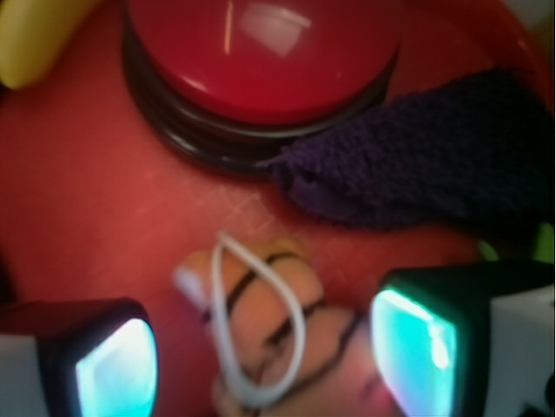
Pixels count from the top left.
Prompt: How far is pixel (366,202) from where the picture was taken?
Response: 75 mm

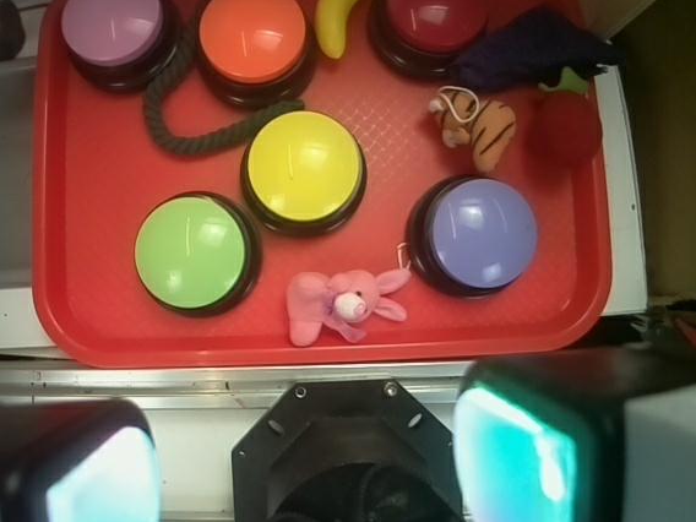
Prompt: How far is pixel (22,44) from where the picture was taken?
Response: 273 mm

